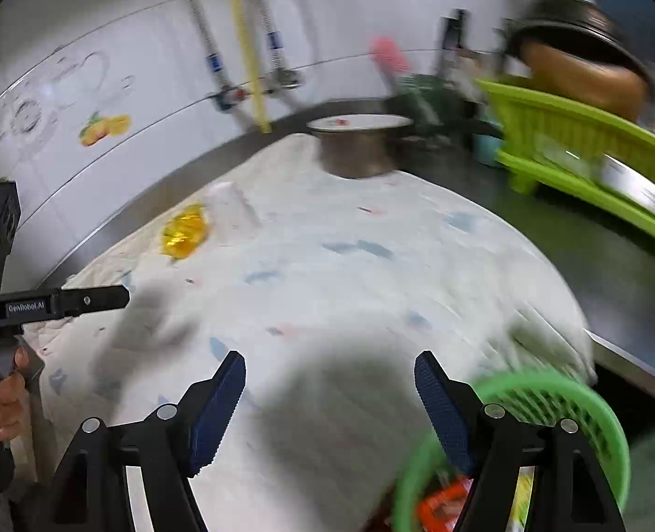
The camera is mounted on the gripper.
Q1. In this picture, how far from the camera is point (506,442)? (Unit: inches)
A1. 2.2 in

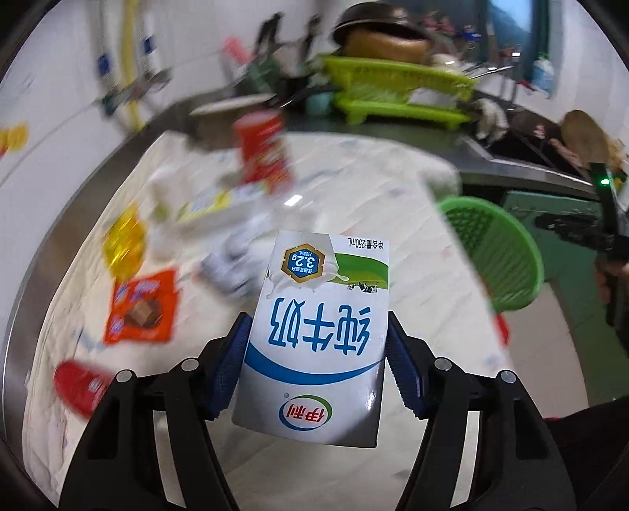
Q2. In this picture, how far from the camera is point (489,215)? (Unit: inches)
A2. 17.5 in

